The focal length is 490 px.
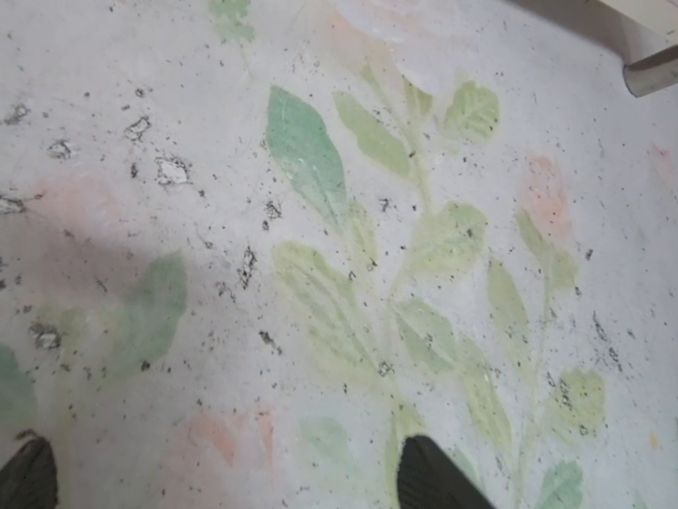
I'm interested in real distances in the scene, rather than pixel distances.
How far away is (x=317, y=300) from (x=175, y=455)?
65mm

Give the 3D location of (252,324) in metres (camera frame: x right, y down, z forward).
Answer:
(-0.028, 0.020, 0.154)

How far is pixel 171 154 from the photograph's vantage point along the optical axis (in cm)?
14.3

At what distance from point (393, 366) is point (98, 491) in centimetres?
10.8

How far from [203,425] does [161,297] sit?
0.035 meters

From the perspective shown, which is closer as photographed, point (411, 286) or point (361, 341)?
point (361, 341)

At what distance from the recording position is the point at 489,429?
0.222 m

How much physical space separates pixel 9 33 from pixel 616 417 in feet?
1.015

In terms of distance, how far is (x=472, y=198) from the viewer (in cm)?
24.6

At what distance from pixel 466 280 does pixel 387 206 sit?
0.051 metres

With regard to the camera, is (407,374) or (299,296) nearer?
(299,296)

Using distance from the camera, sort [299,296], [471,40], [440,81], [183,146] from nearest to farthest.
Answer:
[183,146], [299,296], [440,81], [471,40]

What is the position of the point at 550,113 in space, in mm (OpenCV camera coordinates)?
(119, -79, 315)

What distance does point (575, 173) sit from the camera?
319 mm

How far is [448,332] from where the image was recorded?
0.216m

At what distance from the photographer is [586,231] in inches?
12.30

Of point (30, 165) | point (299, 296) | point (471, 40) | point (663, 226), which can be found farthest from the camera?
point (663, 226)

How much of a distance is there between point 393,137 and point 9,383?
0.165m

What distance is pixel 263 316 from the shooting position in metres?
0.157

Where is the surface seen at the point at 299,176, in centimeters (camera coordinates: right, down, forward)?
(-1.5, -2.7, 17.6)

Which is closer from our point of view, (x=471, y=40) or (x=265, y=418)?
(x=265, y=418)

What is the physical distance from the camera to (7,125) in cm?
11.1

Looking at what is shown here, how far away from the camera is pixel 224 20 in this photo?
6.47 inches
